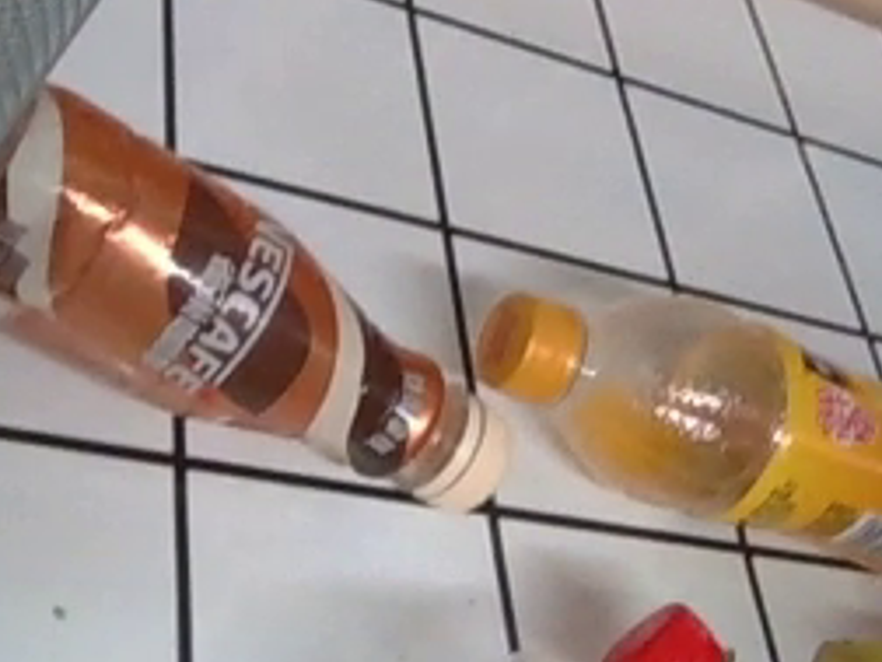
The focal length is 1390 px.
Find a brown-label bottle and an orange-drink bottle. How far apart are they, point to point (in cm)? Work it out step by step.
Brown-label bottle: at (201, 306), depth ~ 33.1 cm
Orange-drink bottle: at (778, 439), depth ~ 39.8 cm
Offset across the image ~ 16.8 cm
Depth offset = 39.8 - 33.1 = 6.7 cm
Distance = sqrt(offset across the image**2 + depth offset**2) = sqrt(16.8**2 + 6.7**2) = 18.1 cm
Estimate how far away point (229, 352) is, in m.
0.34
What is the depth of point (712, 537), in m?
0.44
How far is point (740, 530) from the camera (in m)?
0.45
